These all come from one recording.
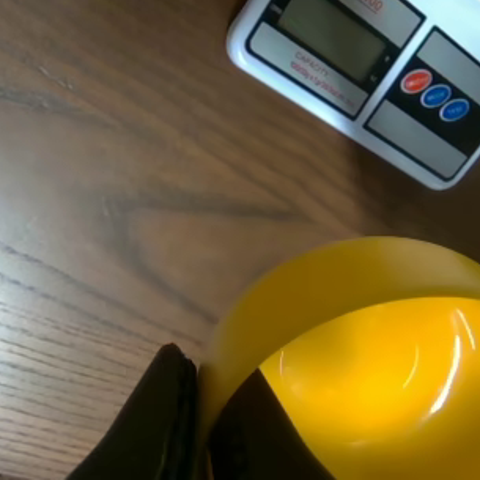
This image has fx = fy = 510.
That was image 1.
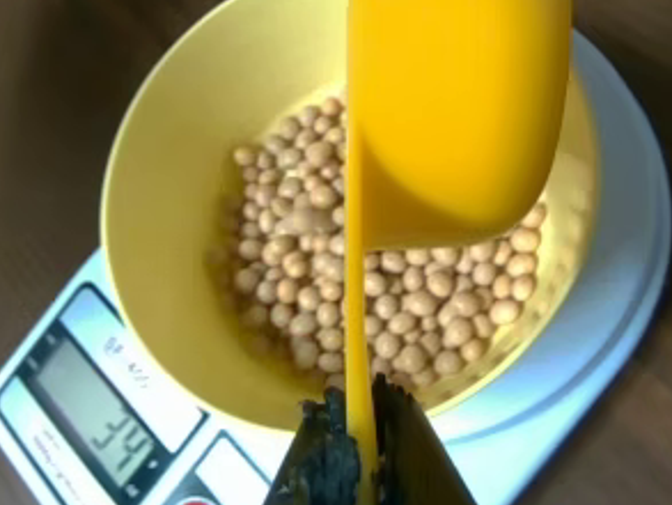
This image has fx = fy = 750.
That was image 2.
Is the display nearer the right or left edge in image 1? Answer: Right
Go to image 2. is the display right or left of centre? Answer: Left
